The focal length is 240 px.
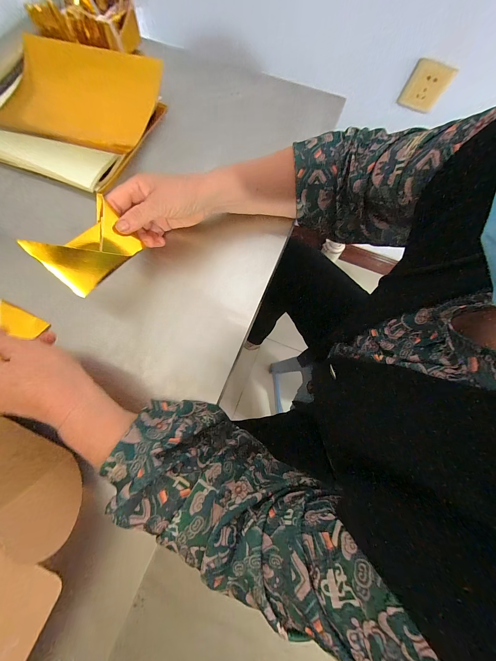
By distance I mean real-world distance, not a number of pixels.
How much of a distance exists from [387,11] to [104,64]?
0.513 metres

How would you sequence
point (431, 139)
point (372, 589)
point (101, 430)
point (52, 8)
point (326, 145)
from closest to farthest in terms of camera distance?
point (372, 589), point (101, 430), point (431, 139), point (326, 145), point (52, 8)

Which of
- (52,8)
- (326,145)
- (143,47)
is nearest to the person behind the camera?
(326,145)

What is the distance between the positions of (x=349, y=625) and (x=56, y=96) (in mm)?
709

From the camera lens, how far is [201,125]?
1.507 feet

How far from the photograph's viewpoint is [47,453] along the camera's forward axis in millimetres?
251

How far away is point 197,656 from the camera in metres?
0.423

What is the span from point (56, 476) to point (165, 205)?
1.015 feet

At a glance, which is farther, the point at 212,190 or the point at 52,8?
the point at 52,8

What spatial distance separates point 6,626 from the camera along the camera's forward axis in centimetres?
18.7

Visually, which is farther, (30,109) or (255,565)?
(30,109)

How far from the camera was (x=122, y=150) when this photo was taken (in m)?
0.353

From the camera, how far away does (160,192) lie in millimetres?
293

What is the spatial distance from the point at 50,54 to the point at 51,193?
0.201m

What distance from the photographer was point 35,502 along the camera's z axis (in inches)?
8.51

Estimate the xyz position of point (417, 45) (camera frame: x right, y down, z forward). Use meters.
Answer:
(0.354, -0.594, 0.510)

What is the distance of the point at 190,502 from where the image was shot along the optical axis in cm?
21.5

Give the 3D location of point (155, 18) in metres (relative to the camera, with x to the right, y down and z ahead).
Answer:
(-0.257, -0.868, 0.682)

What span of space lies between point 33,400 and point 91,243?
18.5 centimetres

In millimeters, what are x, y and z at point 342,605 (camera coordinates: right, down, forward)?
(56, 162, 144)

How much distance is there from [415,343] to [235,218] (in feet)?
0.996

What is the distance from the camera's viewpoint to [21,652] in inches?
7.42

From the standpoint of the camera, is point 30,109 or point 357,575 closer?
point 357,575
